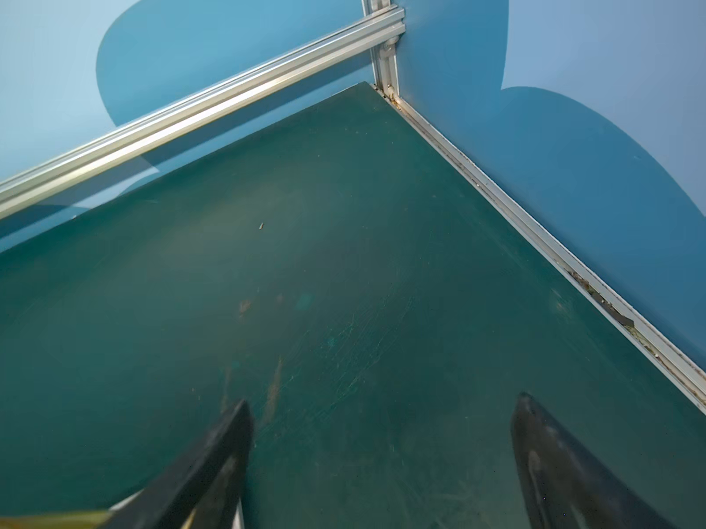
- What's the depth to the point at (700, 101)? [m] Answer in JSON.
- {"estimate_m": 0.168}
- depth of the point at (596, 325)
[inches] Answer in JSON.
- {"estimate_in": 9.7}
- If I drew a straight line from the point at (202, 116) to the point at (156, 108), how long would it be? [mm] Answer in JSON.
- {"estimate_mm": 86}
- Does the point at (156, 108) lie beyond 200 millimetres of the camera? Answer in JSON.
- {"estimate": true}
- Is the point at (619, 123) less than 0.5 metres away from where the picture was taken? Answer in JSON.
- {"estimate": true}
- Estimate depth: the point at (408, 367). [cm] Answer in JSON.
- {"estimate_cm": 27.2}
